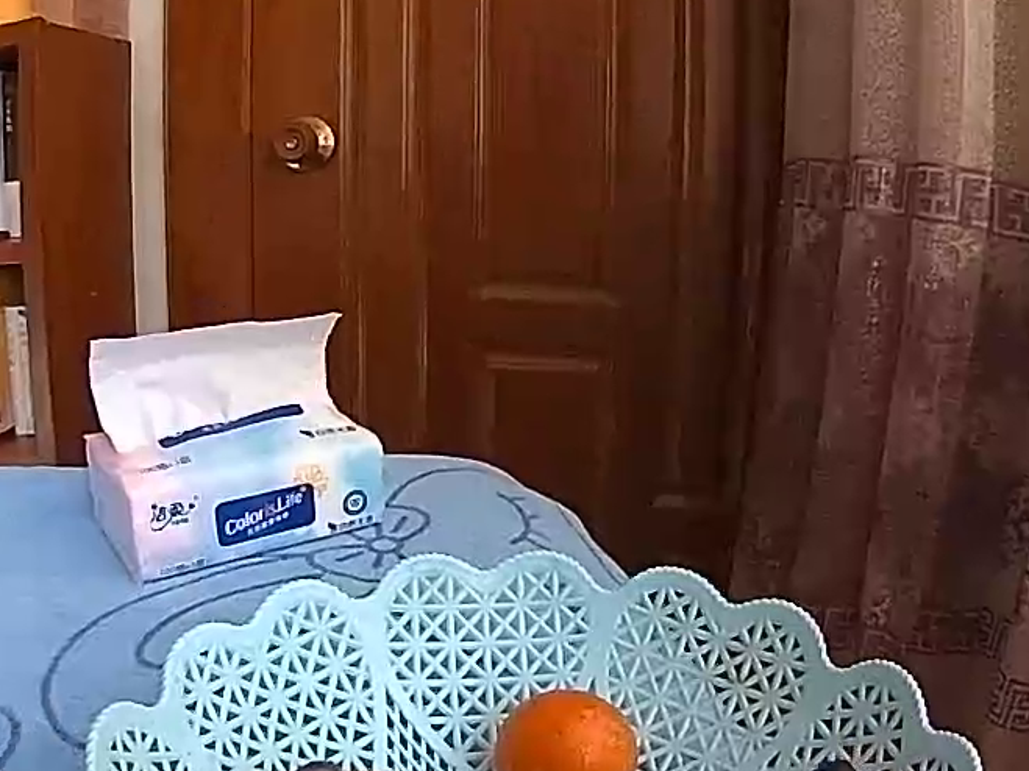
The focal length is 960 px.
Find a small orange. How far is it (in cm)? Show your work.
Pixel: (566, 754)
Endpoints: (494, 756), (636, 756)
Span in pixels = 636 - 494 = 142 px
Actual span ≈ 4.0 cm
Distance = focal length · actual span / span in pixels = 960 · 4.0 / 142 = 27.0 cm
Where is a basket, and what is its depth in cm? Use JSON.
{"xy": [402, 678], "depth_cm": 30.0}
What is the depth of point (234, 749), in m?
0.26
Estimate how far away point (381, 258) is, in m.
1.20
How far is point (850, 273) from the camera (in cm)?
75.1
